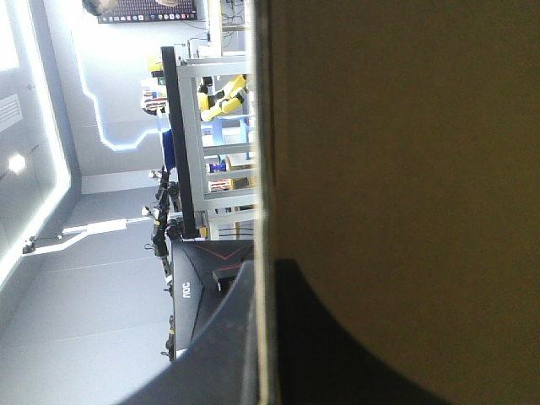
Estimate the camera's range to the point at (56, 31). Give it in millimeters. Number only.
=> 4774
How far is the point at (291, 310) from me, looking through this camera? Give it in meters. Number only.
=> 0.088
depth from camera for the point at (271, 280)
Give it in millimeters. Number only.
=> 103
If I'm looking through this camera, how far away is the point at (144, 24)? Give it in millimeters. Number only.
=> 5090
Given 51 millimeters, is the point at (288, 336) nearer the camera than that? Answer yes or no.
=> No.
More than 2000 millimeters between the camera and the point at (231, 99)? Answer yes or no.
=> Yes.
